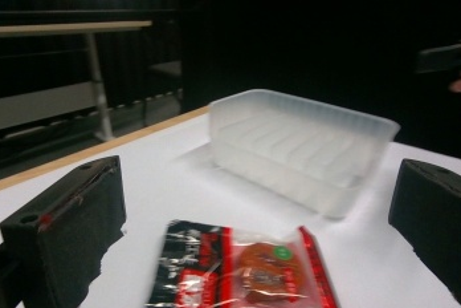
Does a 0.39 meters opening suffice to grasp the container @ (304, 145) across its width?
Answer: yes
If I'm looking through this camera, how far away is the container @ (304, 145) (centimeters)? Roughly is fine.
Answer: 38 centimeters
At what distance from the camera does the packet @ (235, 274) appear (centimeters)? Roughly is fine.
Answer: 25 centimeters
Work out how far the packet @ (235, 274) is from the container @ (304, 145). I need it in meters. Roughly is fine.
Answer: 0.20 meters
